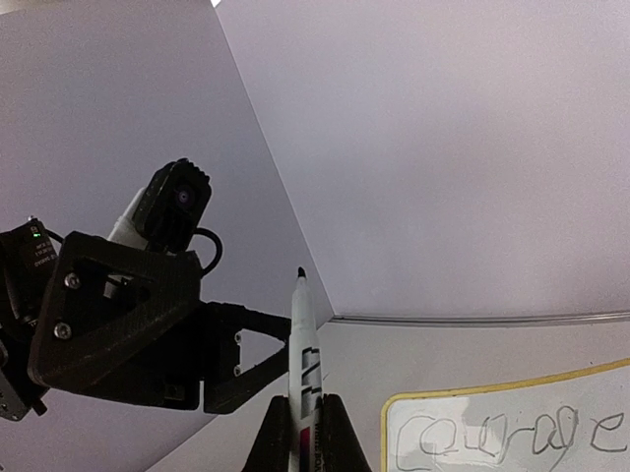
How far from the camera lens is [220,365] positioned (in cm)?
17.5

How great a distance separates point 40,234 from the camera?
18.3 cm

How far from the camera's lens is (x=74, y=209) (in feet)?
1.71

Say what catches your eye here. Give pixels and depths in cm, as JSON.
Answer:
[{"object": "metal strip", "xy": [472, 319], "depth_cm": 65.7}, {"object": "white marker", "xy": [302, 354], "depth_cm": 10.2}]

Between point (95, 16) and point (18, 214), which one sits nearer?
point (18, 214)

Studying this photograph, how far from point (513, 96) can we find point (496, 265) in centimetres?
31.6

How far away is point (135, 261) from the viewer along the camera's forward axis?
110 mm

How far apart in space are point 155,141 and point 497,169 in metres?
0.67

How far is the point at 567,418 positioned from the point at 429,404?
121 millimetres

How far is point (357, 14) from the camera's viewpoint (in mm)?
560

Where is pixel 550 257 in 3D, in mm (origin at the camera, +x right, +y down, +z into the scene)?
(442, 38, 507)

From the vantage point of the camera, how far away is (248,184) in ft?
2.67

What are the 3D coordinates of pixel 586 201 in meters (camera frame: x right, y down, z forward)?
(0.463, -0.058, 0.430)

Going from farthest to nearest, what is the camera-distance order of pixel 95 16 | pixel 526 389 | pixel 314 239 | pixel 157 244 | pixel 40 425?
pixel 314 239, pixel 95 16, pixel 40 425, pixel 526 389, pixel 157 244

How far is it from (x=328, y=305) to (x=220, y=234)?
0.38 meters

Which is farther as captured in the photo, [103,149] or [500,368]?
[103,149]

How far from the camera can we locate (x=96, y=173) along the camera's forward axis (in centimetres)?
55.7

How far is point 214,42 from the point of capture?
0.78 meters
